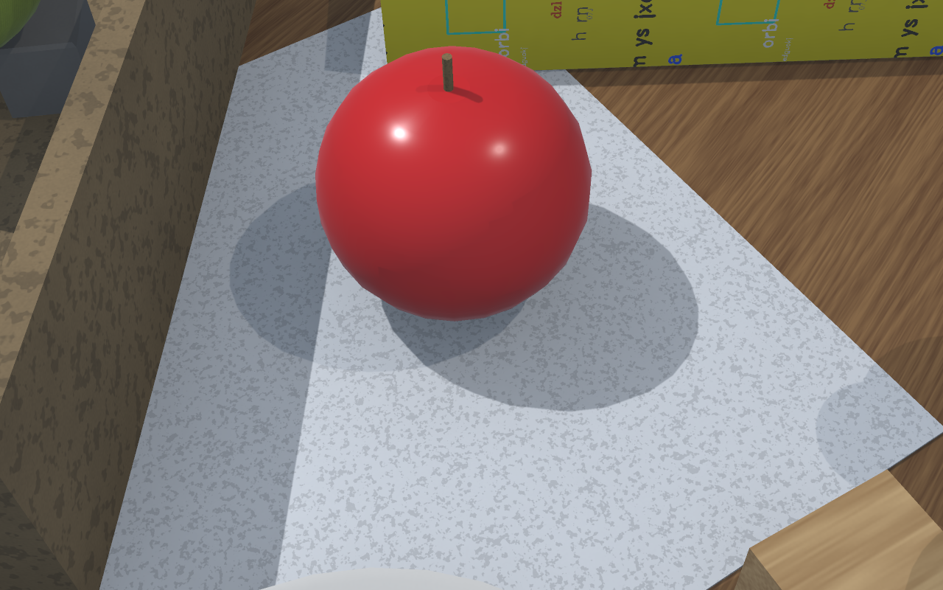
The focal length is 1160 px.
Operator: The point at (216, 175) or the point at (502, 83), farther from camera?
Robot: the point at (216, 175)
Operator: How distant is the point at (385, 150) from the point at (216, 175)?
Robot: 10.4 cm
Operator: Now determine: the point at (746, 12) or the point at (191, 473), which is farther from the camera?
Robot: the point at (746, 12)
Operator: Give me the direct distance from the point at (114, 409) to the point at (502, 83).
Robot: 12.7 cm
